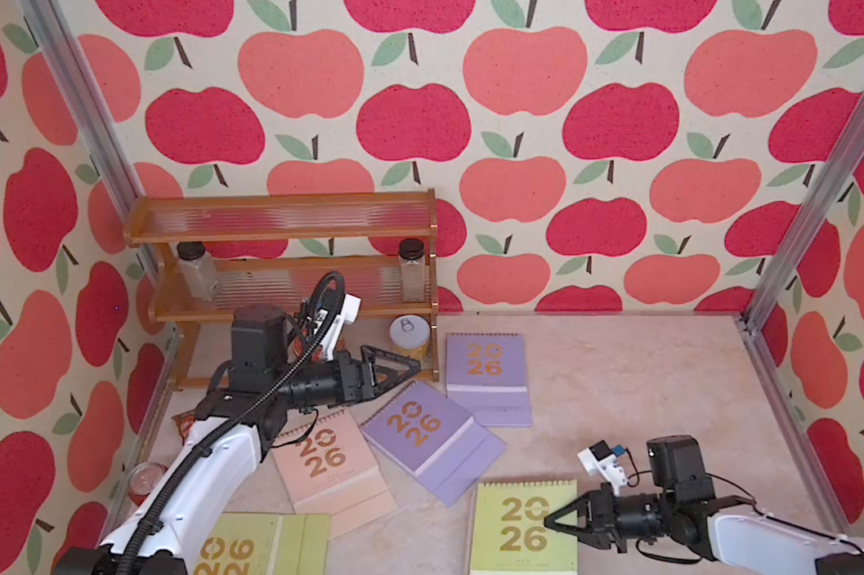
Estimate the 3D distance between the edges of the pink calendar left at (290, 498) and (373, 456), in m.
0.150
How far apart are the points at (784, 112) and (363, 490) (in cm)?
90.3
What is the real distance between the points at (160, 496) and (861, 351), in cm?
102.8
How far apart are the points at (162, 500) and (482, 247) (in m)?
0.807
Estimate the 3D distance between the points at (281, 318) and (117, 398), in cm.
53.9
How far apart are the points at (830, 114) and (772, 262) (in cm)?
29.6
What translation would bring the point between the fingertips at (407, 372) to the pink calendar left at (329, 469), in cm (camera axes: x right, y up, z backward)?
-13.9, -16.2, -21.2
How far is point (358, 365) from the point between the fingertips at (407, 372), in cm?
9.8
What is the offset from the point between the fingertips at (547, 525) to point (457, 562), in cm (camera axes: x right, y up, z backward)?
-12.5, -7.1, -6.0
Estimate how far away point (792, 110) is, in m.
0.947
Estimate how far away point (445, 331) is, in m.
1.196
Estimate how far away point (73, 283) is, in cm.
89.9
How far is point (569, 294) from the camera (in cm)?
123.5
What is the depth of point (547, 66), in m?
0.908
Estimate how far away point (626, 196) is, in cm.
107.6
